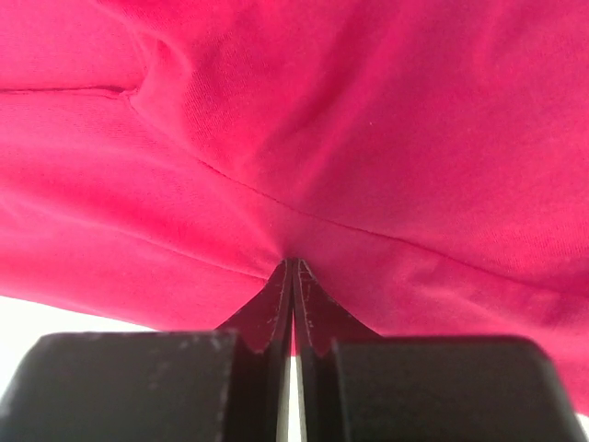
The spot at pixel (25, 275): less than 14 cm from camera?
no
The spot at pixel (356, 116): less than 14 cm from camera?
yes
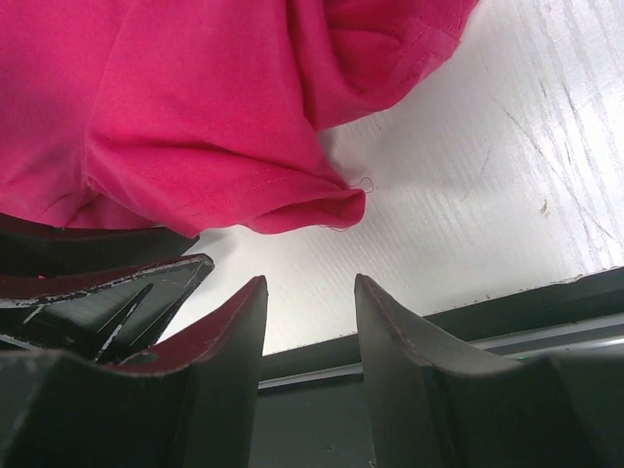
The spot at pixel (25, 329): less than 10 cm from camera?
no
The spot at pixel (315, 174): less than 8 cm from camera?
no
